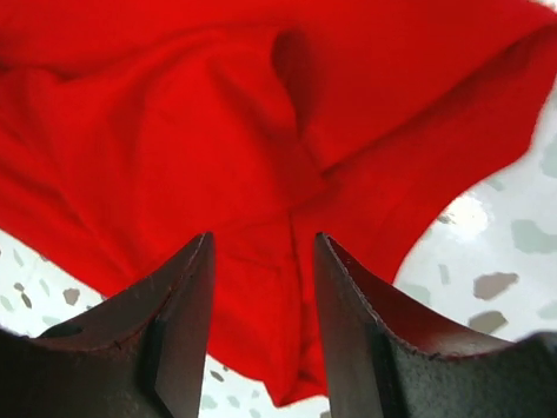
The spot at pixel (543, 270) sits 20 centimeters from the camera.
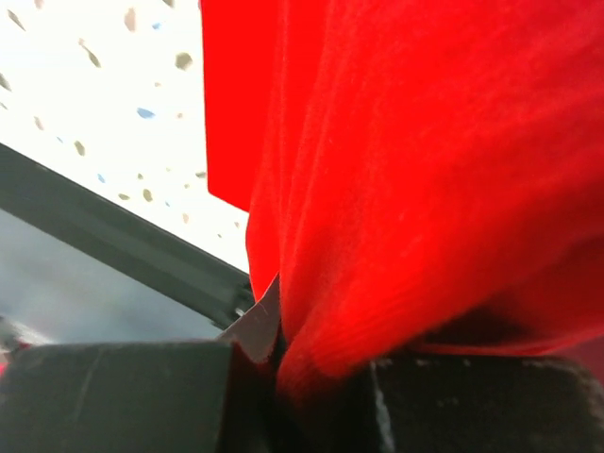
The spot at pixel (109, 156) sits 33 centimeters from the camera.
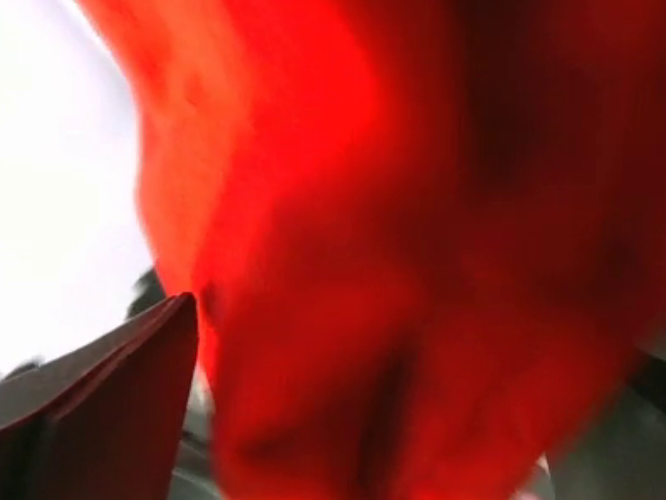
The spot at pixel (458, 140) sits 10 centimeters from the camera.
